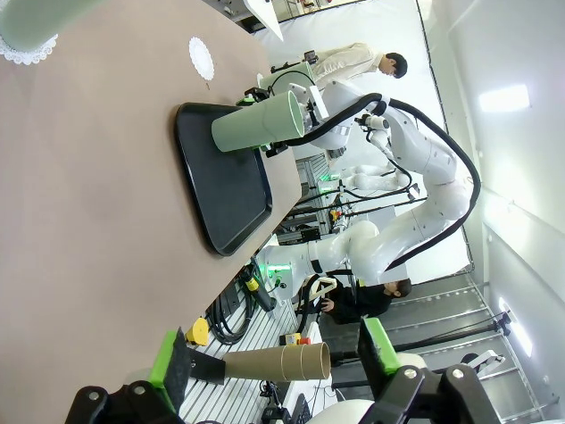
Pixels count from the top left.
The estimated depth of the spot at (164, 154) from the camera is 42.7 cm.
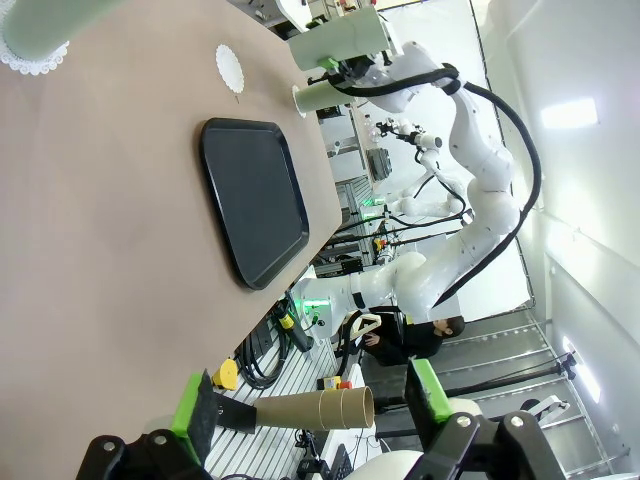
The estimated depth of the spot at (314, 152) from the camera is 107.7 cm.
